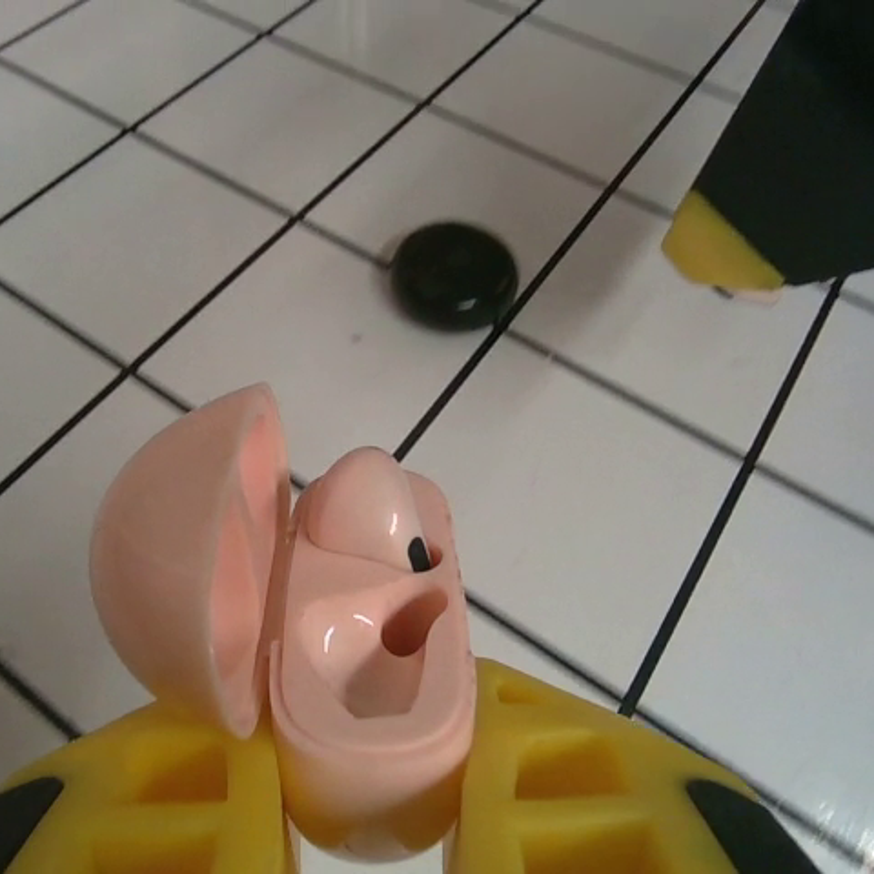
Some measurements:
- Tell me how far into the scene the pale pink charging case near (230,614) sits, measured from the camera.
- About 7.0cm.
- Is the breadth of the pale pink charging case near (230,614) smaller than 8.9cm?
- Yes.
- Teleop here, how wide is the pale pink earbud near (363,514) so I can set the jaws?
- About 1.3cm.
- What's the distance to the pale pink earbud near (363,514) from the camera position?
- About 8.3cm.
